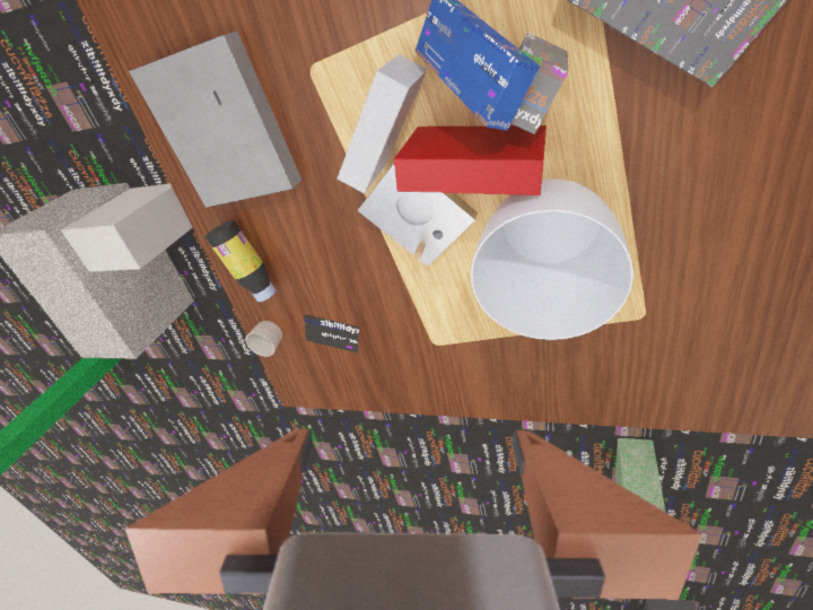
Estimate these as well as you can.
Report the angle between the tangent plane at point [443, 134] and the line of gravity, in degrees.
approx. 0 deg
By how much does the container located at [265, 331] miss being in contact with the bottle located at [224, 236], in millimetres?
approx. 62 mm
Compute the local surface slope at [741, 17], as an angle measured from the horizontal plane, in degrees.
approx. 0 deg
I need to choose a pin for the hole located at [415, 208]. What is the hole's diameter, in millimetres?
approx. 44 mm
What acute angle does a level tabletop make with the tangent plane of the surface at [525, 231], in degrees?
approx. 0 deg
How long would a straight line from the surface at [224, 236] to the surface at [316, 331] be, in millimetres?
approx. 199 mm
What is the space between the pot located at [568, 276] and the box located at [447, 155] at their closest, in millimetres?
approx. 5 mm
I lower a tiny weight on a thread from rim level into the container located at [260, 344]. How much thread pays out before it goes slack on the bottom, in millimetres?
approx. 30 mm
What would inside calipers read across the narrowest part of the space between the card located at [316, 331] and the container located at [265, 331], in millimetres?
approx. 40 mm
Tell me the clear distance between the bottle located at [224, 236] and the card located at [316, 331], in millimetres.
approx. 60 mm
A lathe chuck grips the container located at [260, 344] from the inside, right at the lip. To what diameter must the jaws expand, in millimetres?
approx. 46 mm
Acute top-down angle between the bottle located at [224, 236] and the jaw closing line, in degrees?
approx. 65 deg
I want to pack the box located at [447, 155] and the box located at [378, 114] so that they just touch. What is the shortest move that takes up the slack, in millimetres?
approx. 14 mm
